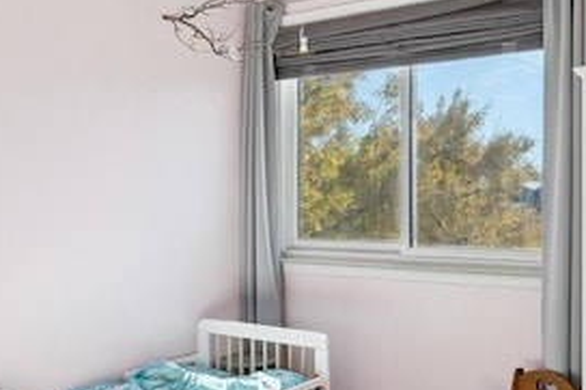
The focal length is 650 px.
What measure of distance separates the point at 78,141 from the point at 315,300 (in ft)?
4.87

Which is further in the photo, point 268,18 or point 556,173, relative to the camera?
point 268,18

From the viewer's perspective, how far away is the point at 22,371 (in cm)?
256

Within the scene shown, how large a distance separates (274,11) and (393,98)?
0.80 m

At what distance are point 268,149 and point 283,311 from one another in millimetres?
895

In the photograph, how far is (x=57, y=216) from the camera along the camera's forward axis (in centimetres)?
271

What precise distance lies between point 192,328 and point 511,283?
1.58m

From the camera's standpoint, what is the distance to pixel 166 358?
316 centimetres

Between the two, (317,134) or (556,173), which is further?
(317,134)

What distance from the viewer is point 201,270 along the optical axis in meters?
3.38

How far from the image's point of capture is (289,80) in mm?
3719

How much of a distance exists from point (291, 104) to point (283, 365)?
4.77 feet

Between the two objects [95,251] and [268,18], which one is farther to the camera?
[268,18]

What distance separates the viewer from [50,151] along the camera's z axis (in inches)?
106

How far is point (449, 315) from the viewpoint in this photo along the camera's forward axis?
3.07 metres

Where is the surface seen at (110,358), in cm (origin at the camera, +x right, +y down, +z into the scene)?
(-80, 73, 290)

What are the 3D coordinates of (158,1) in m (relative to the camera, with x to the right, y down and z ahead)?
(-0.63, -0.92, 3.14)

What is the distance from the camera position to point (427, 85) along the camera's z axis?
10.8 ft

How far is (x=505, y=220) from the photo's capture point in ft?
9.94

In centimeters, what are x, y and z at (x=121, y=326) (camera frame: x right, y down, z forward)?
(-76, 59, 296)

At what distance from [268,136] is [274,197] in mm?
329
